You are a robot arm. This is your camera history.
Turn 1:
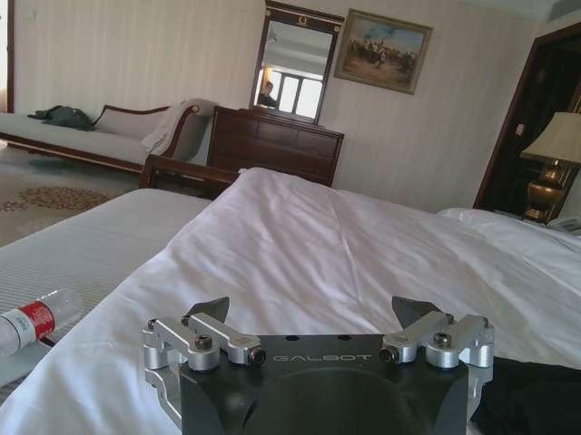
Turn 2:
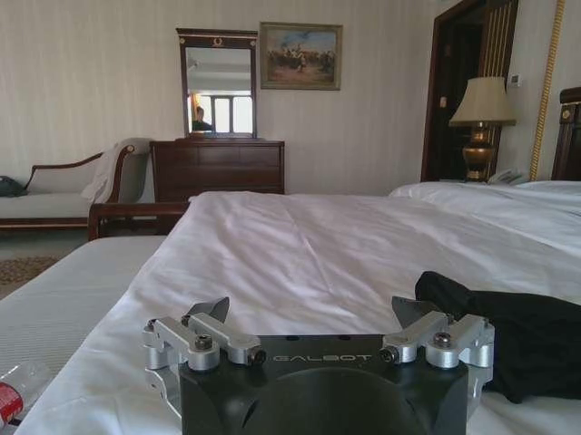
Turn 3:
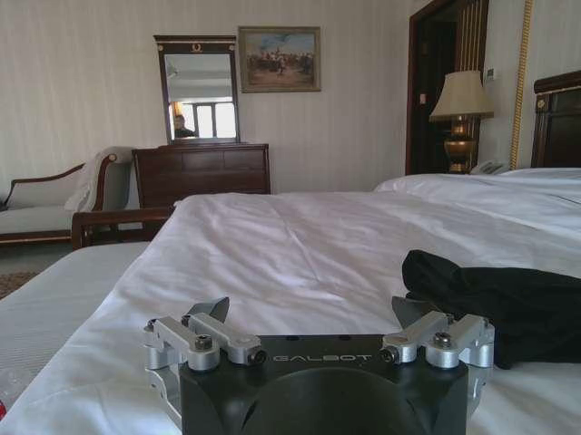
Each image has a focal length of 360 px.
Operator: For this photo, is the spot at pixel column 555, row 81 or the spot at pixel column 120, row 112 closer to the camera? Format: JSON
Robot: {"value": "spot at pixel column 555, row 81"}
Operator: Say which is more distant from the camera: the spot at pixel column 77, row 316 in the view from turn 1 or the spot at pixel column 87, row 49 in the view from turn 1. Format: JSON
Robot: {"value": "spot at pixel column 87, row 49 in the view from turn 1"}
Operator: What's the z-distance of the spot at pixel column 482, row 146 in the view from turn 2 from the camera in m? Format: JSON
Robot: {"value_m": 2.57}
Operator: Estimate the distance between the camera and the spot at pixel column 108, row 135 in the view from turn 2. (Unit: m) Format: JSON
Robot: {"value_m": 3.43}
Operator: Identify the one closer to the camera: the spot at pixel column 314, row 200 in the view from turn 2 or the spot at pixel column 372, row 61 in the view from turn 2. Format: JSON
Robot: {"value": "spot at pixel column 314, row 200 in the view from turn 2"}
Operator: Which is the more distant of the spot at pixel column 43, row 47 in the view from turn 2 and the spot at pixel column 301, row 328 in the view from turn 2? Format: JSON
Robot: {"value": "spot at pixel column 43, row 47 in the view from turn 2"}
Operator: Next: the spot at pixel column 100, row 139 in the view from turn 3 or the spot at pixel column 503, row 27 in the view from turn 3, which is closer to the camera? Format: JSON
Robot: {"value": "spot at pixel column 503, row 27 in the view from turn 3"}
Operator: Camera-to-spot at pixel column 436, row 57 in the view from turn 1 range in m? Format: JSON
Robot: {"value_m": 3.42}
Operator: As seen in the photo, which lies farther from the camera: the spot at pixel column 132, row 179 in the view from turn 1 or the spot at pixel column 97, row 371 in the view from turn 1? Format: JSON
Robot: {"value": "spot at pixel column 132, row 179 in the view from turn 1"}
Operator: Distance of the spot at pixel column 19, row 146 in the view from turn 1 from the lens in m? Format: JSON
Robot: {"value_m": 3.48}
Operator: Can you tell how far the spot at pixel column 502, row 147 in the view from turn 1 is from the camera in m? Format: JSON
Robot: {"value_m": 3.49}
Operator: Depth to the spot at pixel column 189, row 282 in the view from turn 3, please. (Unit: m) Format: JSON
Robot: {"value_m": 0.63}
